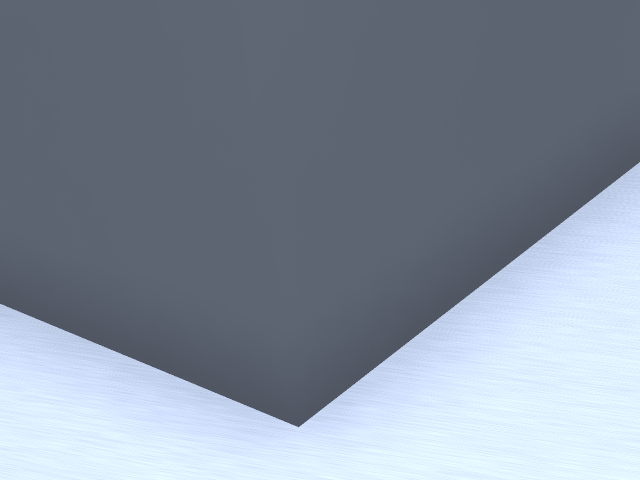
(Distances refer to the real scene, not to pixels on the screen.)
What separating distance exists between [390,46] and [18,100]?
129mm

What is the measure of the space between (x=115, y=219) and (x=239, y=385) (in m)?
0.07

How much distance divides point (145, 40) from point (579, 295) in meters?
0.18

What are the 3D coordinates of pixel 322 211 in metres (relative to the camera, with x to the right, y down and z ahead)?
(0.001, -0.009, 0.415)

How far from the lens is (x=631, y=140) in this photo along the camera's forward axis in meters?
0.56

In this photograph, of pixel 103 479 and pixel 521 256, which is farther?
pixel 521 256

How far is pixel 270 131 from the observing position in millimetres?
388

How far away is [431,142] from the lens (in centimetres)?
45.2

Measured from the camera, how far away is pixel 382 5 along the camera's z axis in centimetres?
41.5

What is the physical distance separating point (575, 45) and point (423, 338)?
130mm

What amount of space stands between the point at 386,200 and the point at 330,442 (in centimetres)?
8.0

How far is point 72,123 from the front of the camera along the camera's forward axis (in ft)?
1.45

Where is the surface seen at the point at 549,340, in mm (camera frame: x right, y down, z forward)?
(78, 34, 460)

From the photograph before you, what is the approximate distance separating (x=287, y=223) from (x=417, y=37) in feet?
0.26

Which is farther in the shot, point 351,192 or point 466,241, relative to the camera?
point 466,241

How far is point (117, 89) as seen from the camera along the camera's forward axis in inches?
16.45

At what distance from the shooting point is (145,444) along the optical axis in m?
0.43

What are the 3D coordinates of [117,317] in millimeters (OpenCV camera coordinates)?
(-71, 27, 474)

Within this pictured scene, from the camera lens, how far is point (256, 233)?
403 mm

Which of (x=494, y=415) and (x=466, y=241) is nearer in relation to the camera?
(x=494, y=415)

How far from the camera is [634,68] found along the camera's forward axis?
551 millimetres
